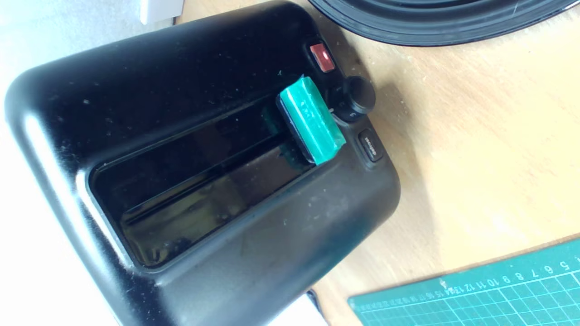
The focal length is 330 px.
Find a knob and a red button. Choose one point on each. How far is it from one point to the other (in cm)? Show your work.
Knob: pixel (357, 94), depth ≈ 26.8 cm
Red button: pixel (321, 57), depth ≈ 28.4 cm
Gap across the image ≈ 4.4 cm
Depth gap = 28.4 - 26.8 = 1.6 cm
Distance = √(gap across the image² + depth gap²) = √(4.4² + 1.6²) = 4.7 cm
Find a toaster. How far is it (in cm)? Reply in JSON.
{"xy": [190, 181], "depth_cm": 20.0}
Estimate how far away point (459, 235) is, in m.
0.319
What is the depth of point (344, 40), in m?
0.326
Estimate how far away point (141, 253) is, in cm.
17.6
